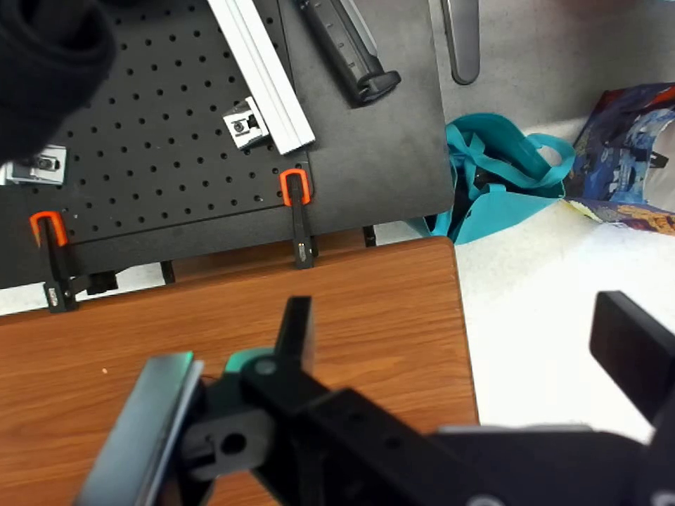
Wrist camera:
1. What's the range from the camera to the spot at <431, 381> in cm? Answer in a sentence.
It's roughly 58.6 centimeters from the lens.
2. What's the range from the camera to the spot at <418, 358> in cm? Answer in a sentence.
It's roughly 58.1 centimeters from the lens.
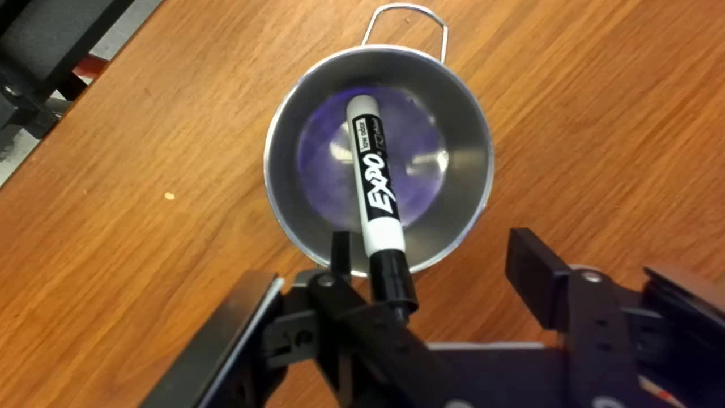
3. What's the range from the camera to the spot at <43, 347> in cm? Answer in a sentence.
It's roughly 24.6 centimeters from the lens.
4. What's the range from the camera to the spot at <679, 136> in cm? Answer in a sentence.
It's roughly 23.1 centimeters from the lens.
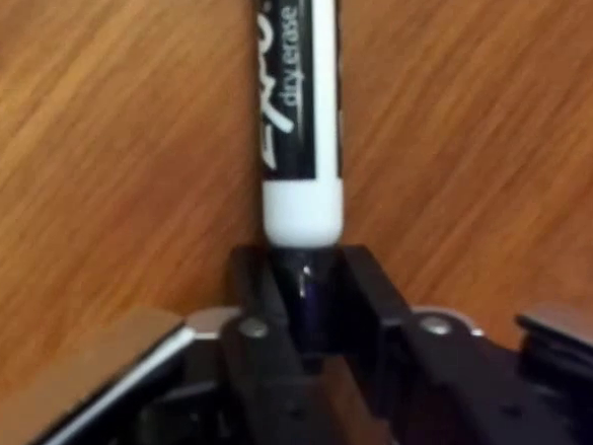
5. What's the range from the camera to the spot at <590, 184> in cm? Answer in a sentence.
It's roughly 18.9 centimeters from the lens.
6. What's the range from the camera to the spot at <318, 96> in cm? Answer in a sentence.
It's roughly 15.6 centimeters from the lens.
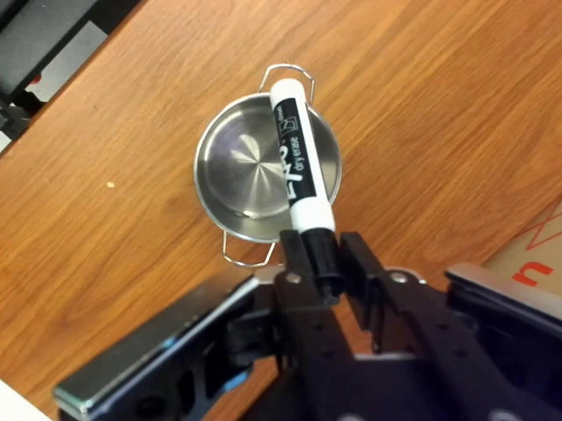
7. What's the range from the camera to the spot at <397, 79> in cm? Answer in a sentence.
It's roughly 33.3 centimeters from the lens.
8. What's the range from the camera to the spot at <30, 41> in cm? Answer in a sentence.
It's roughly 31.9 centimeters from the lens.
